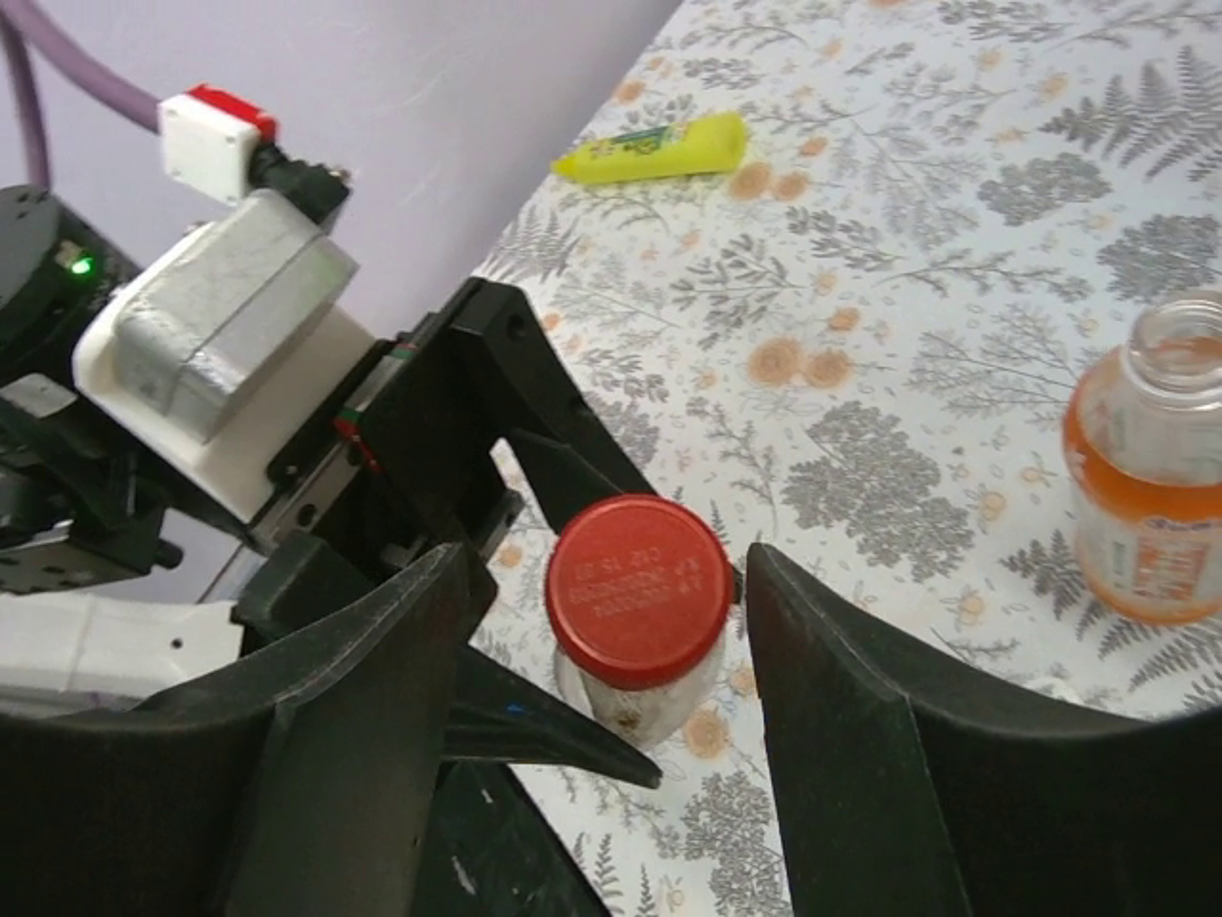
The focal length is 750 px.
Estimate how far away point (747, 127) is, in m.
0.65
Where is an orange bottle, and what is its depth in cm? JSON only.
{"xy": [1142, 419], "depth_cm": 21.7}
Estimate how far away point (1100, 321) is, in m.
0.42
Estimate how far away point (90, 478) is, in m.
0.23
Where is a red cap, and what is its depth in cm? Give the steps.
Location: (638, 572)
Edge pixels: (595, 675), (678, 507)
Size in pixels = sqrt((678 - 595)**2 + (675 - 507)**2) = 187 px
Real size ~ 3.9 cm
Depth = focal length * real size / size in pixels = 750 * 3.9 / 187 = 15.6 cm
